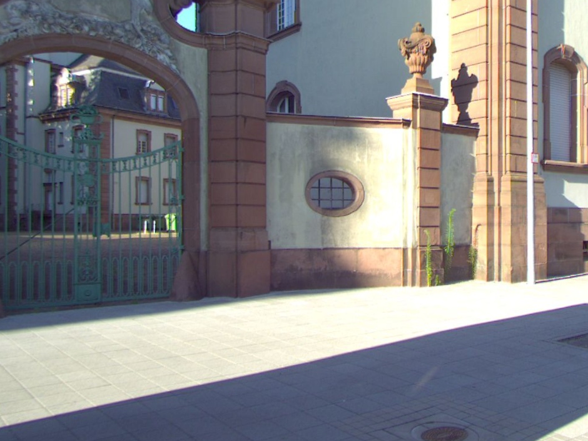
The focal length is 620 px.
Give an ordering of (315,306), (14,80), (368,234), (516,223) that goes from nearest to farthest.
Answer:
1. (315,306)
2. (368,234)
3. (516,223)
4. (14,80)

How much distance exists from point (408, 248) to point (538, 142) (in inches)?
152

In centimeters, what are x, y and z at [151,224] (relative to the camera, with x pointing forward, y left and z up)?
(1021, 228, -6)

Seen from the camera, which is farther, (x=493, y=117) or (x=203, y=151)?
(x=493, y=117)

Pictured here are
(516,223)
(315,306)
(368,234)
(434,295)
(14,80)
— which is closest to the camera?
(315,306)

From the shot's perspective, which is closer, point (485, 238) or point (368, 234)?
point (368, 234)

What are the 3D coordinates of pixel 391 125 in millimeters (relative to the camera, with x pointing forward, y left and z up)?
(11286, -1788, 1681)

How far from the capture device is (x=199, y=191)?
10291 millimetres

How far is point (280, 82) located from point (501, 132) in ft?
27.8

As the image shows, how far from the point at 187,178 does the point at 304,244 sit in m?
2.30

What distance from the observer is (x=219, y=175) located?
1034 centimetres

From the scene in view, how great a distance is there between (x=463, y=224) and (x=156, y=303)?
6.18m

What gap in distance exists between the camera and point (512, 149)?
12182 millimetres

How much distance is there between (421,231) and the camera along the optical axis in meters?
11.4

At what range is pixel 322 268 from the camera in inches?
435

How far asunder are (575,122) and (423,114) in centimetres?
491

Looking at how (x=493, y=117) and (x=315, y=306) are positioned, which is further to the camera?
(x=493, y=117)

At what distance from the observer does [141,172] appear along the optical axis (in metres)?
10.0

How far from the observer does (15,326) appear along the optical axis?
25.4ft

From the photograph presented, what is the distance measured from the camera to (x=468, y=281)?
38.5 feet

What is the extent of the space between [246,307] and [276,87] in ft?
37.7

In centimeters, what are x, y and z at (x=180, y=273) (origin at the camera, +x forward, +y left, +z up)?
(1007, 180, -81)

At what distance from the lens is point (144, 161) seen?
1009 centimetres
